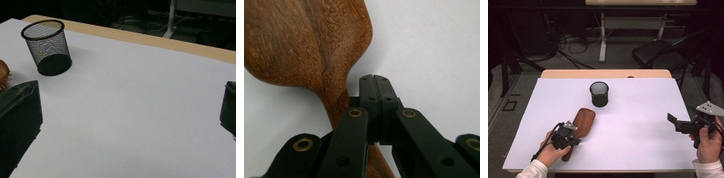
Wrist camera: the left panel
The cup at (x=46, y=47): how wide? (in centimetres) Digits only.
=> 7.7
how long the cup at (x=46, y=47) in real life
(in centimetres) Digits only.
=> 12.7
